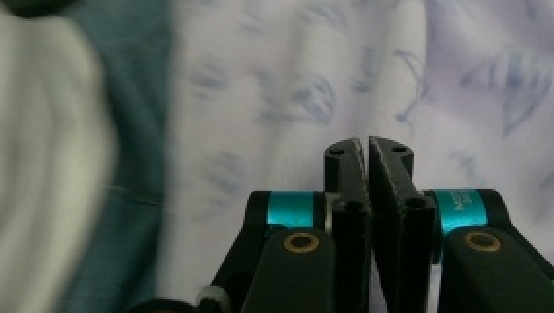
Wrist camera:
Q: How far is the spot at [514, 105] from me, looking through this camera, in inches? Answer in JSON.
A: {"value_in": 6.2}
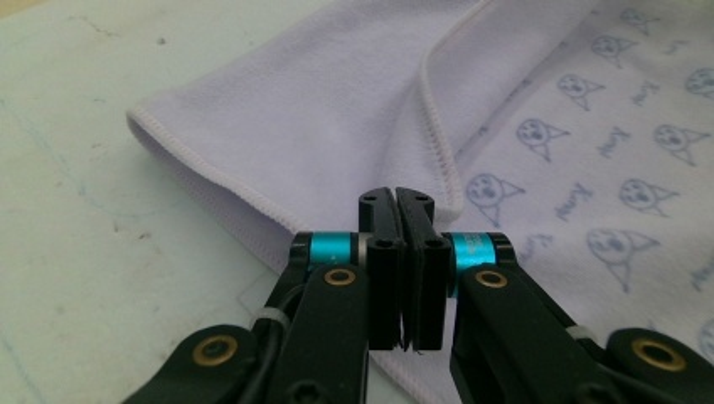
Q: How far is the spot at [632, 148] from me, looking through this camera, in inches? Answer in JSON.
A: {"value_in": 8.0}
